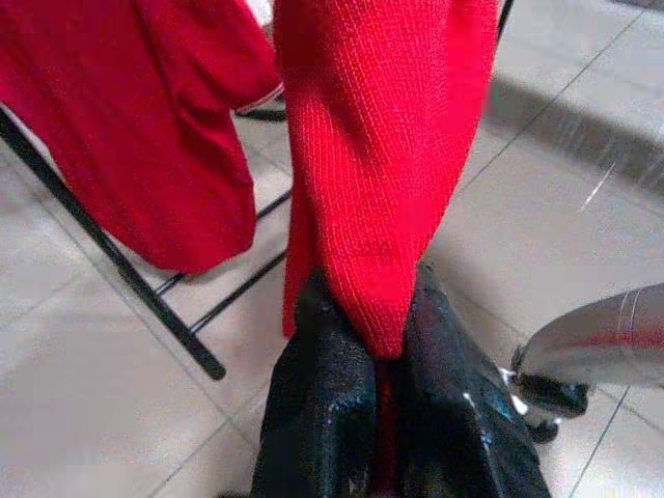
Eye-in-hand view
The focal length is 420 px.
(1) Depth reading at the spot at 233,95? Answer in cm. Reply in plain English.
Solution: The camera is 52.1 centimeters from the spot at 233,95.
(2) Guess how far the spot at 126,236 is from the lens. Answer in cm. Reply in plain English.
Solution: Looks like 73.5 centimeters.
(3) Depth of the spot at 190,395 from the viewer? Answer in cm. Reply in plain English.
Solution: About 81.8 centimeters from the camera.
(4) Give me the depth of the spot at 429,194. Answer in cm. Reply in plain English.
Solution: That's 8.5 centimeters.
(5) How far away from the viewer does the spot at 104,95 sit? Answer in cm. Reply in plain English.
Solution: Close to 53.3 centimeters.
